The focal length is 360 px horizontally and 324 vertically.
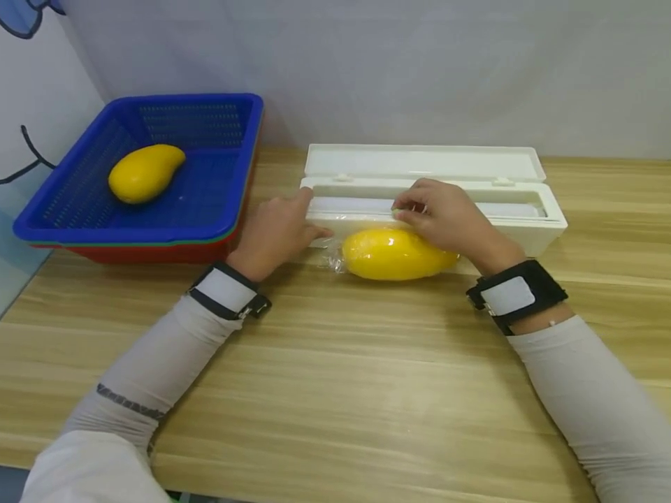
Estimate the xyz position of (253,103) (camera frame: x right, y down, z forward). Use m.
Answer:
(-0.132, -0.265, 0.570)

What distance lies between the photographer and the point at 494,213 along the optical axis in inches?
19.20

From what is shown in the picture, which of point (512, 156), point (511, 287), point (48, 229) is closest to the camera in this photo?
point (511, 287)

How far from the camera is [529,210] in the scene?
1.609 feet

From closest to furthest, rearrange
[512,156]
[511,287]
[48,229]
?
1. [511,287]
2. [48,229]
3. [512,156]

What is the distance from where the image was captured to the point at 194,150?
646mm

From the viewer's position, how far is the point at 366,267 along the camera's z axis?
45.1 cm

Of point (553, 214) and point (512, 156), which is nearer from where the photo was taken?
point (553, 214)

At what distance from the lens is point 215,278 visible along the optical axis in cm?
37.0

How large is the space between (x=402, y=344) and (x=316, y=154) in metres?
0.325

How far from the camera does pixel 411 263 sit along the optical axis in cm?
46.1

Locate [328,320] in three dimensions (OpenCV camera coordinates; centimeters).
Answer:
(-0.9, 9.6, 44.6)

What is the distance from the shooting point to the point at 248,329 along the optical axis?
445mm

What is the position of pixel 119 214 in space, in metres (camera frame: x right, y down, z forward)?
(-0.331, -0.062, 0.531)

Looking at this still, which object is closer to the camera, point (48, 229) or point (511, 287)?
point (511, 287)

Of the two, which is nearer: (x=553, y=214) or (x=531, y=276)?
(x=531, y=276)

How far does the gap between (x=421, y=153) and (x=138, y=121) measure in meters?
0.487

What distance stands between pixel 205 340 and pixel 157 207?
11.59 inches

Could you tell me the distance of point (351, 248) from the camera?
0.440m

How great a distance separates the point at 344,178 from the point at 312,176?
0.151 feet

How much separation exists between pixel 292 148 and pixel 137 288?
37.5 centimetres

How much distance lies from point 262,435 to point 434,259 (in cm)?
30.1

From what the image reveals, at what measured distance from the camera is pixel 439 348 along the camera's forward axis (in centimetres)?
42.6
